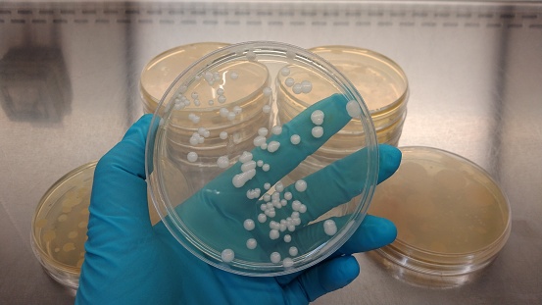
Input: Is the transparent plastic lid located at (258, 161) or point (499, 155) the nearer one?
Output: the transparent plastic lid located at (258, 161)
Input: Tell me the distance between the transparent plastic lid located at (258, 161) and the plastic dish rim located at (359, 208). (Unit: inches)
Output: 1.7 in
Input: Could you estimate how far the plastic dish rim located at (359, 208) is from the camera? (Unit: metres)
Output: 0.322 m
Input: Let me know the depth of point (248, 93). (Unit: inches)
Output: 14.4 in
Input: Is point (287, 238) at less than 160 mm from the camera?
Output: no
